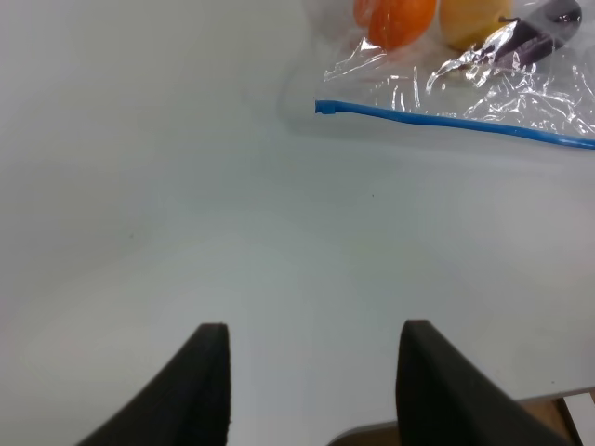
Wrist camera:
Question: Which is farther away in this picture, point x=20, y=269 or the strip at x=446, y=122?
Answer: strip at x=446, y=122

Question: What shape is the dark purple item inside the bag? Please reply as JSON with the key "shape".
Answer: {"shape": "elongated with a rounded end"}

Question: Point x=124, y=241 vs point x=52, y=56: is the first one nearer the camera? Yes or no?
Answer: Yes.

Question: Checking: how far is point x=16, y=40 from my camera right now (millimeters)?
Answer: 522

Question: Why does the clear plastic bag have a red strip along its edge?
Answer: The strip is blue, not red.

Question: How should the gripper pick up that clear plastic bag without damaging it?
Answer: Pinch the edge gently and lift slowly.

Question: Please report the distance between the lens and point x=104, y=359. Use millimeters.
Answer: 356

